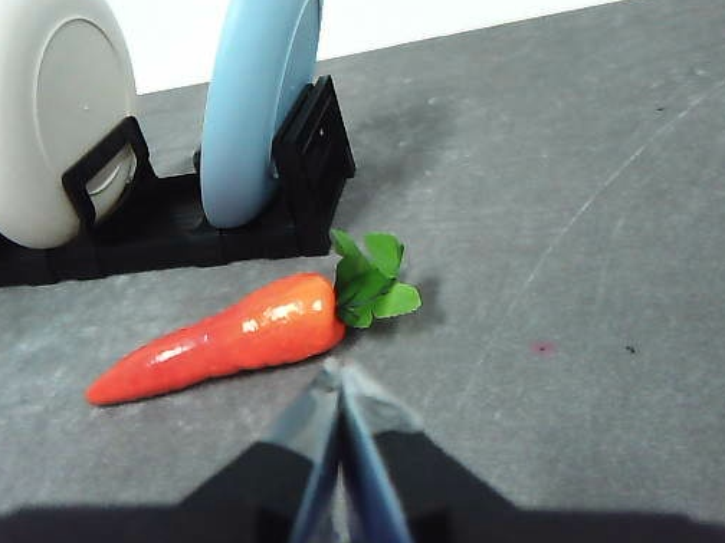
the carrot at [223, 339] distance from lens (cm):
32.0
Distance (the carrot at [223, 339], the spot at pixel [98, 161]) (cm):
21.0
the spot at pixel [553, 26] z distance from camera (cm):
67.1
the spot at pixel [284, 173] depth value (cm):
38.7
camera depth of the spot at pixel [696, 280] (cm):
31.7
